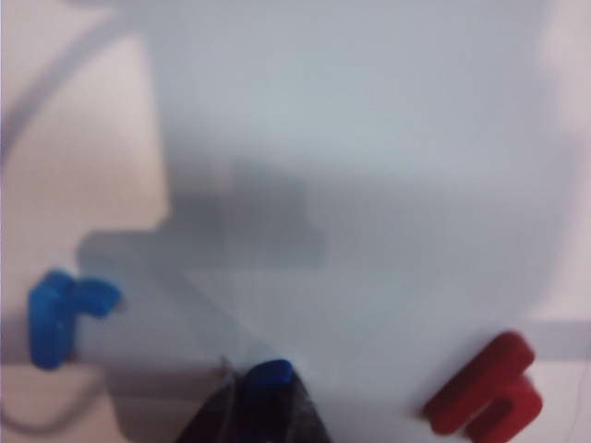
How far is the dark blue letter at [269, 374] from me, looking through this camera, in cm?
9.4
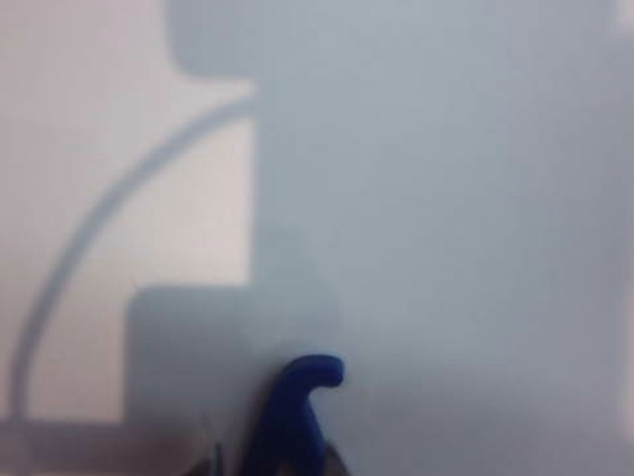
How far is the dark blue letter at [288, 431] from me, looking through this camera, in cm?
12.2
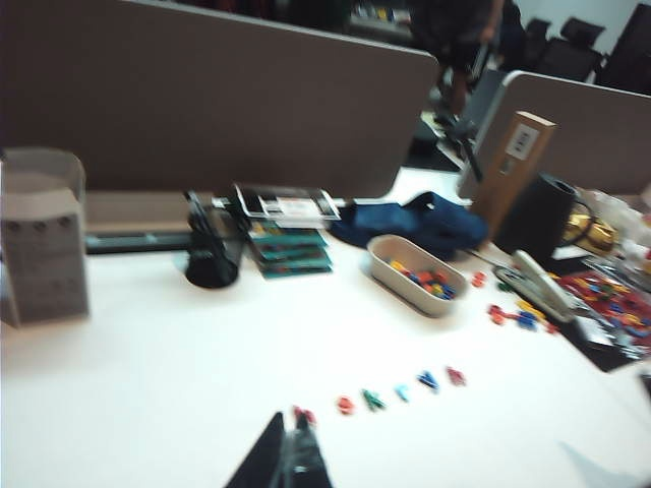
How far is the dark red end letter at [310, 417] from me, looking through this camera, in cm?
55.4
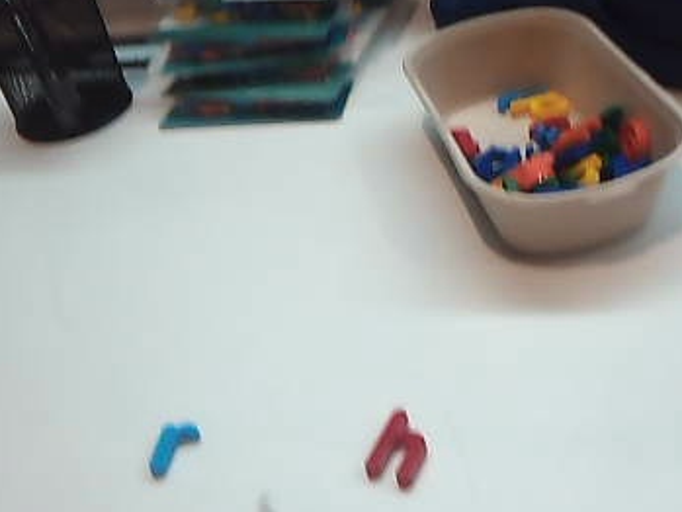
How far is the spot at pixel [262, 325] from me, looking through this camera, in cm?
43.6
